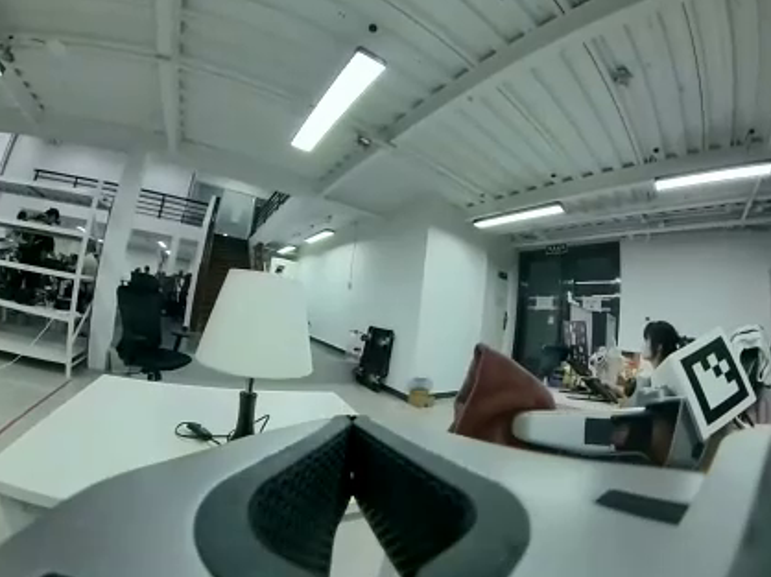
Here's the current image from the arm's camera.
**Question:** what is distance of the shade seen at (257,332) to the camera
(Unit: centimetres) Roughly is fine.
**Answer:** 44 centimetres

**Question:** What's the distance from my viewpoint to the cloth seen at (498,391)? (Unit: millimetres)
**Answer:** 202 millimetres

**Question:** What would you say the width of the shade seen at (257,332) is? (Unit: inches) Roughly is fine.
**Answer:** 7 inches

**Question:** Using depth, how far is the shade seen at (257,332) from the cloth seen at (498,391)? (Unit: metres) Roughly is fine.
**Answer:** 0.36 metres

